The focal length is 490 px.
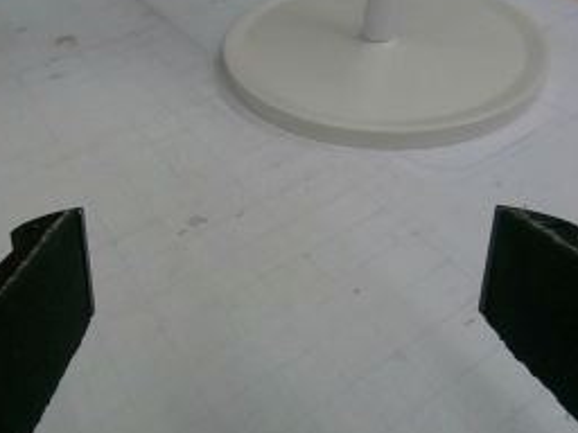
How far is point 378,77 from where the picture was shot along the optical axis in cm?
30.3

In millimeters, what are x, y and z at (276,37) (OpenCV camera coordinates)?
(-9, -126, 344)

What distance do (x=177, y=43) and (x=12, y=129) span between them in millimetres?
138

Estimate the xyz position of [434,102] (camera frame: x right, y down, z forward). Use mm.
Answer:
(80, -63, 282)

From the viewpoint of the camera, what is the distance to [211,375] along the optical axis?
0.184 meters

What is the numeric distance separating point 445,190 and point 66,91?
253mm

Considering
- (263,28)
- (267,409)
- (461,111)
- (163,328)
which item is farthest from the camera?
(263,28)

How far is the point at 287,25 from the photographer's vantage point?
35.6cm

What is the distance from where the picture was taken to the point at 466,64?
310 millimetres

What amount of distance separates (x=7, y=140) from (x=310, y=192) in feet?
0.631

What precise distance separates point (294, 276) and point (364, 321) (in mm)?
35

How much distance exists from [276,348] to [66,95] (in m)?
0.237

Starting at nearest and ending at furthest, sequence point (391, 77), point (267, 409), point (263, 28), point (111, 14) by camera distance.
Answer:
point (267, 409)
point (391, 77)
point (263, 28)
point (111, 14)

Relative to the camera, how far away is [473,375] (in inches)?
7.26

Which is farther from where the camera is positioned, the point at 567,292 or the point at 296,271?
the point at 296,271

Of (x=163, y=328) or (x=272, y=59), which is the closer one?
(x=163, y=328)

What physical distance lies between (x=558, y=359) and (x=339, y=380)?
105 millimetres

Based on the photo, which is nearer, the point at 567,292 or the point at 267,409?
the point at 567,292

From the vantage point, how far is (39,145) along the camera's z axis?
284 mm

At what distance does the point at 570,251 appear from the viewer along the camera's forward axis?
0.275 ft

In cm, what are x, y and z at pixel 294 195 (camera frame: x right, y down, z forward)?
(0.2, -1.1, 25.0)

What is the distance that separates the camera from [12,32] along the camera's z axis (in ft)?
1.288

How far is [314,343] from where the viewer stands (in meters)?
0.193
